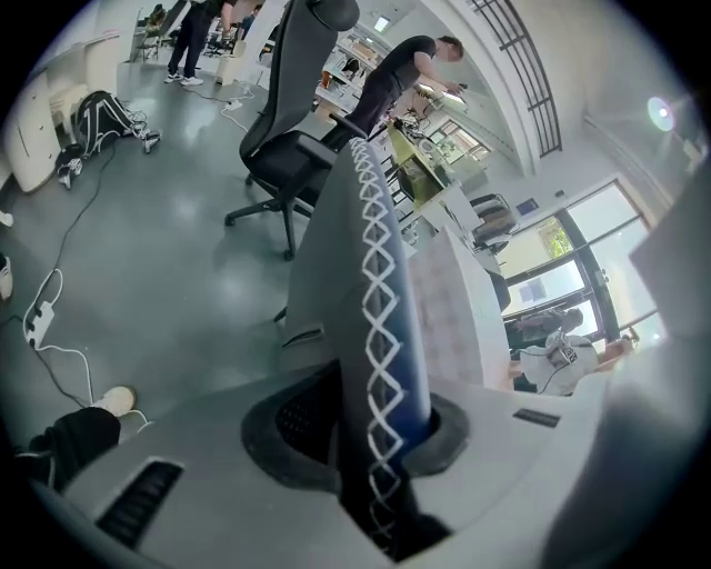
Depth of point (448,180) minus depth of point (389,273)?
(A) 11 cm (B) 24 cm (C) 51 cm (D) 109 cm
D
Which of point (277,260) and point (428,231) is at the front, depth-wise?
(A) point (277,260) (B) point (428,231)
A
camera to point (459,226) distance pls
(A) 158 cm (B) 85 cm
B
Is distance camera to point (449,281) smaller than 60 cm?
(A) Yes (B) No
A
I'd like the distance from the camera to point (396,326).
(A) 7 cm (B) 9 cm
A
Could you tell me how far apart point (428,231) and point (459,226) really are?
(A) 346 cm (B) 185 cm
B
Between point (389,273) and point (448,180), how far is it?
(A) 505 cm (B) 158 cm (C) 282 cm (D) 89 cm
B
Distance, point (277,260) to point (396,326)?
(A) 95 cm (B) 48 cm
A
